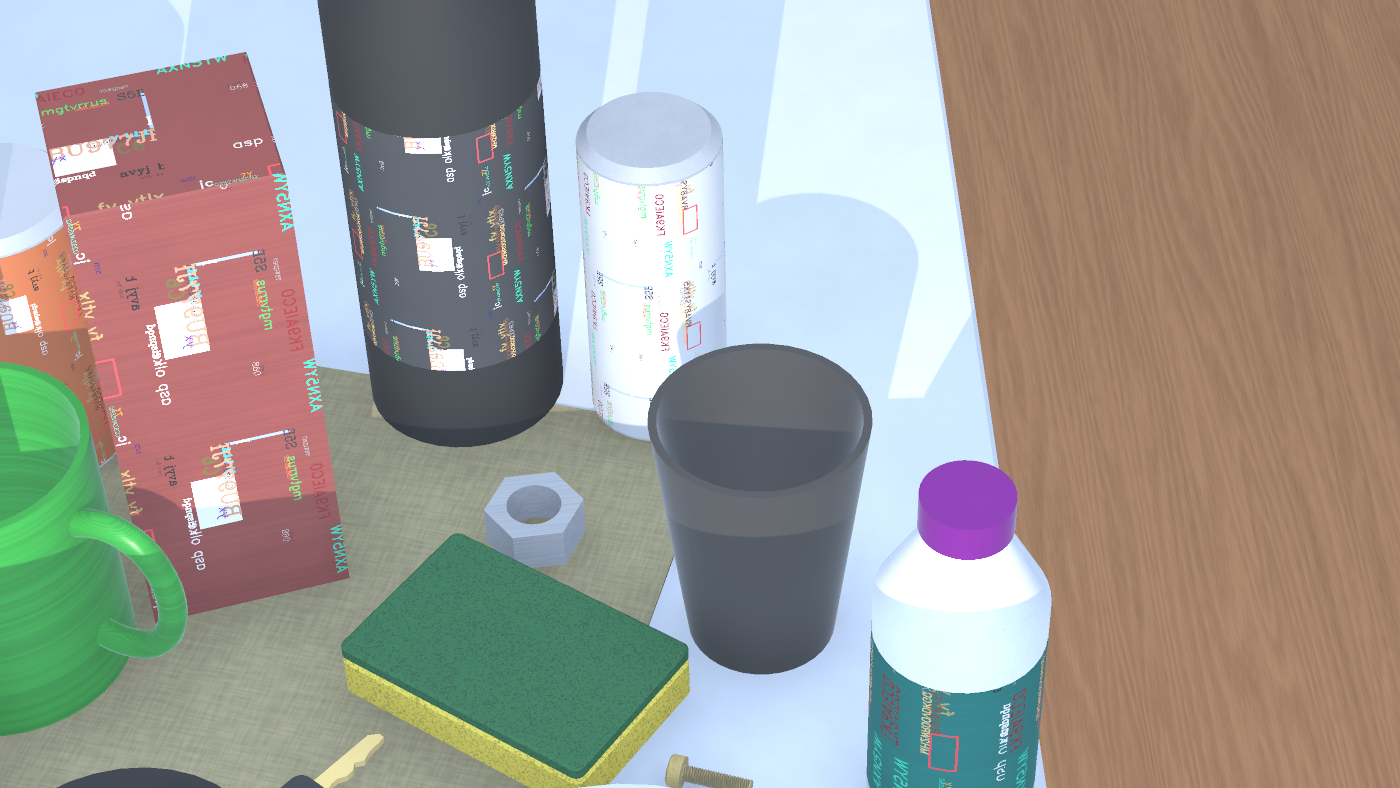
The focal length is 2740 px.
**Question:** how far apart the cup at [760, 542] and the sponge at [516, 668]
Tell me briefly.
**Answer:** 9.9 cm

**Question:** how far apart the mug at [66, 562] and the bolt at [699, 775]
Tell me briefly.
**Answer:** 22.6 cm

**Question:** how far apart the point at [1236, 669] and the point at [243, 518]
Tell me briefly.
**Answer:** 120.1 cm

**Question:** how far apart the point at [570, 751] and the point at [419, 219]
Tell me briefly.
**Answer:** 20.2 cm

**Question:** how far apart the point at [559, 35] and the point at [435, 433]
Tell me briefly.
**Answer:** 27.5 cm

